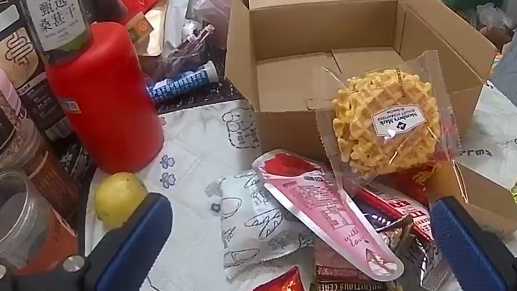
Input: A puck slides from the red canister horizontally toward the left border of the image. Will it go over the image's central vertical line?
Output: no
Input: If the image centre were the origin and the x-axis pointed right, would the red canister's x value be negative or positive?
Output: negative
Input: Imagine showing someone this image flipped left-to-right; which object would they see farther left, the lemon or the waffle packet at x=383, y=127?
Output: the waffle packet
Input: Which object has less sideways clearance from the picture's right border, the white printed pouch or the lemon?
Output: the white printed pouch
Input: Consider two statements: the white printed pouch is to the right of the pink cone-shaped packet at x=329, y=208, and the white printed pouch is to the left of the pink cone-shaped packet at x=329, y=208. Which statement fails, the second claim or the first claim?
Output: the first claim
